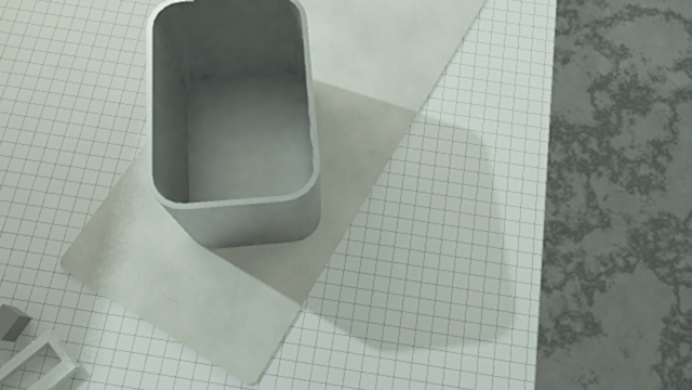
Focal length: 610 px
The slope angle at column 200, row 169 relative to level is 0°.
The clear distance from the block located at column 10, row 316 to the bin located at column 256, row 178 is 0.17 meters.
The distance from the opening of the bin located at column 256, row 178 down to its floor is 0.14 meters.
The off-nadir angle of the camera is 17°.
